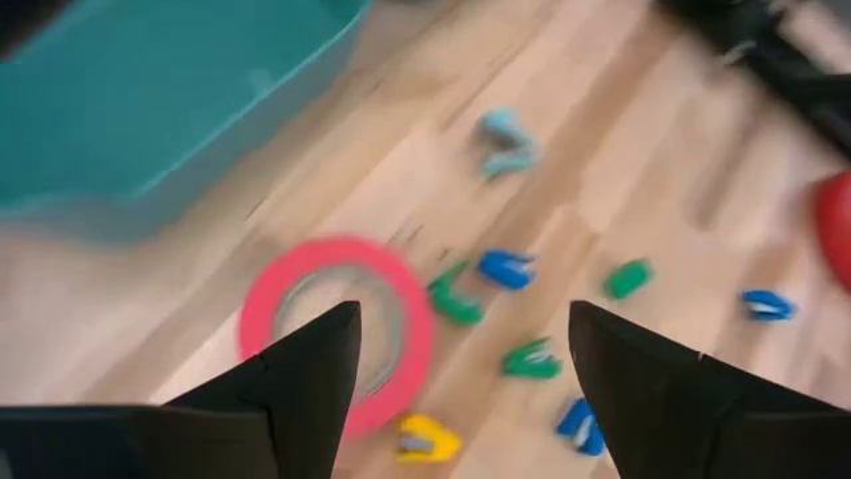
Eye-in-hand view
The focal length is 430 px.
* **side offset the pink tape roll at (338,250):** left 3 inches
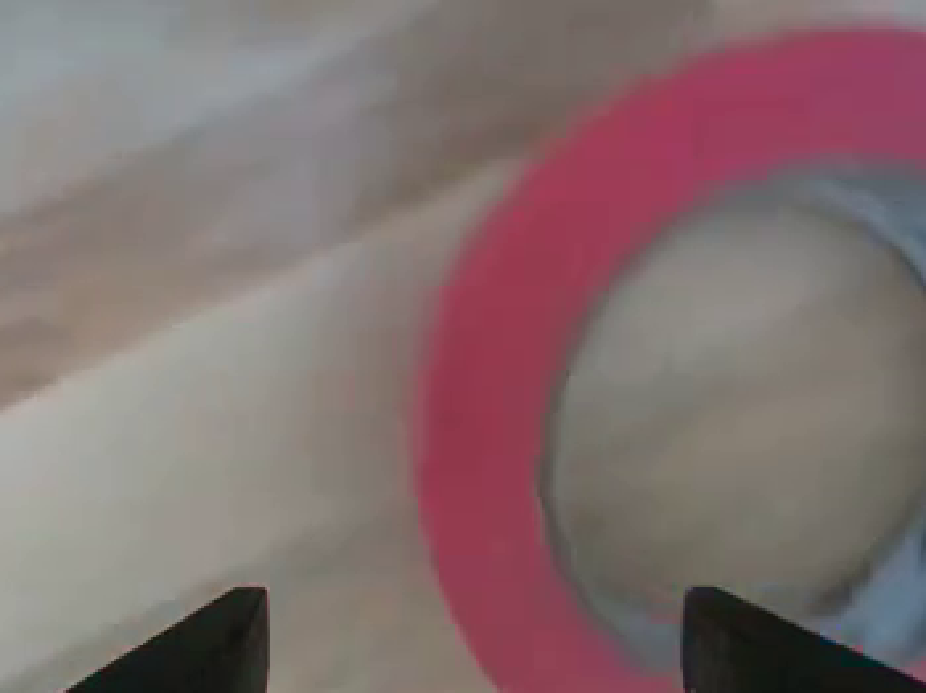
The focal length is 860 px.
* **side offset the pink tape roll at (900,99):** right 2 inches
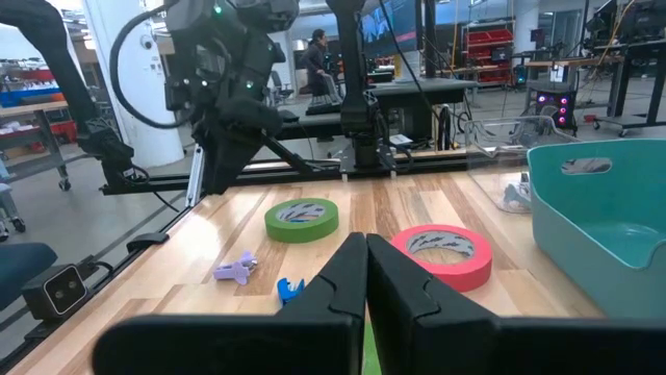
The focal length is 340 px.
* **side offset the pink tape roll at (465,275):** right 5 inches
